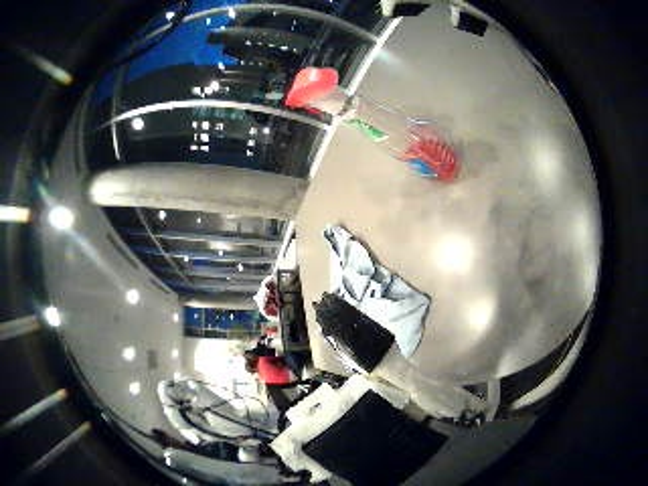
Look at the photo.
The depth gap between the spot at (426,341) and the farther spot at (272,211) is 1.588 m.
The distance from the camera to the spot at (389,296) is 0.313 m.
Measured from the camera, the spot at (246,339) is 5.003 m away.
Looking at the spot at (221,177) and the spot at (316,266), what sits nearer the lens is the spot at (316,266).
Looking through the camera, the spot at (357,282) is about 0.351 m away.
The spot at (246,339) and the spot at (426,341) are 6.896 m apart.
